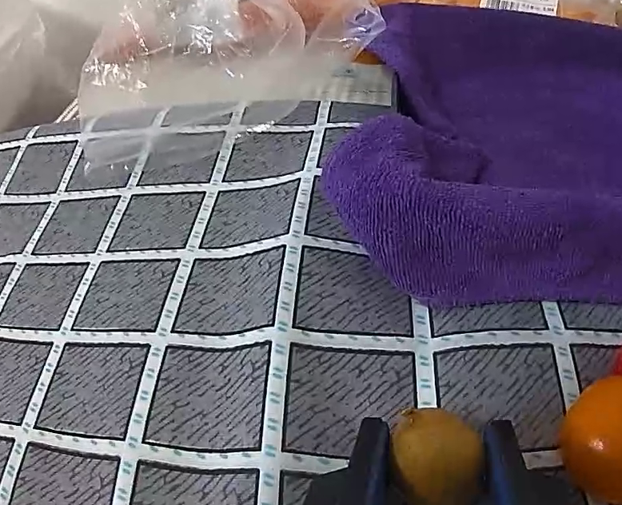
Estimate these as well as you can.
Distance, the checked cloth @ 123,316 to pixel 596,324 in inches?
Around 6.3 in

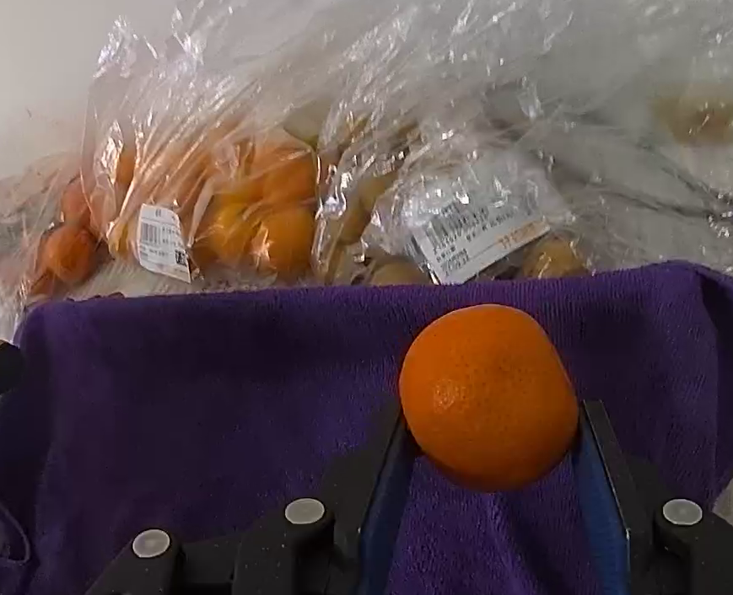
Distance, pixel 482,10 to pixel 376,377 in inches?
Around 5.8 in

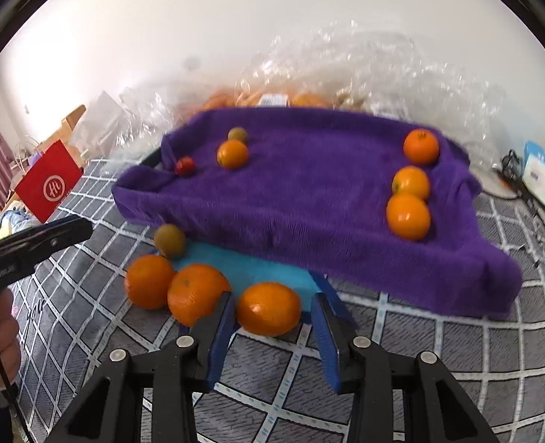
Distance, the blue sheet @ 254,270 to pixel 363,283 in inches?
Around 2.9 in

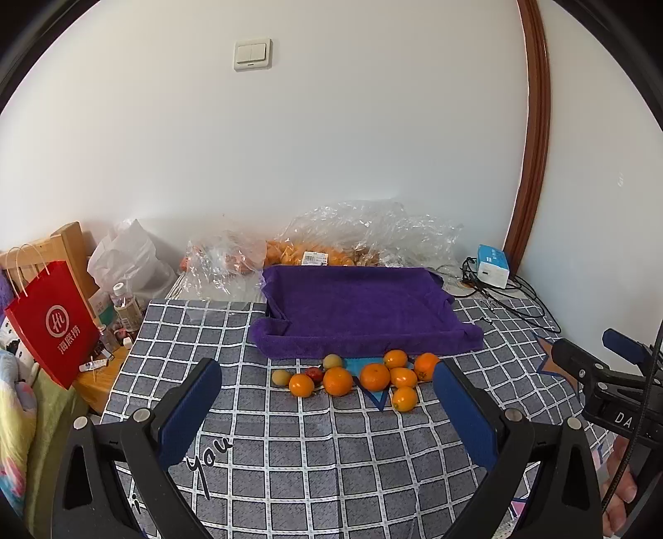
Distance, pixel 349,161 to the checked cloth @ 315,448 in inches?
Around 22.9 in

